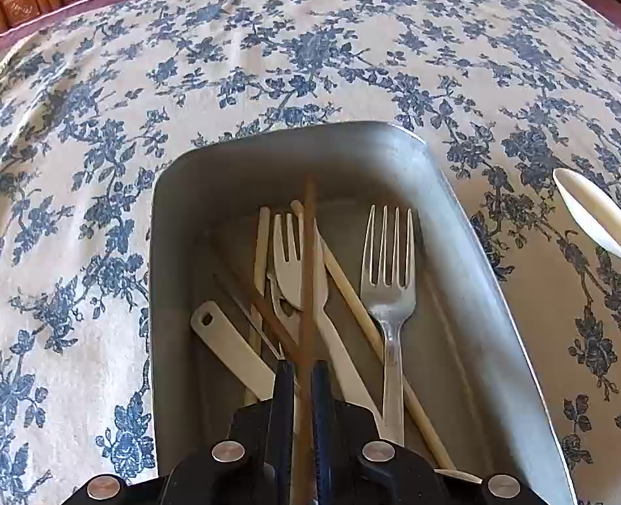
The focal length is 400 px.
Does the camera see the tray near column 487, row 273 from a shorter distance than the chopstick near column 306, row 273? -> Yes.
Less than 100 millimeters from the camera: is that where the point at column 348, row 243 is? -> No.
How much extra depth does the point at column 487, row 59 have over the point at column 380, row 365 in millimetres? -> 159 millimeters.
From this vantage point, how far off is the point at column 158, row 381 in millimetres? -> 119 millimeters.
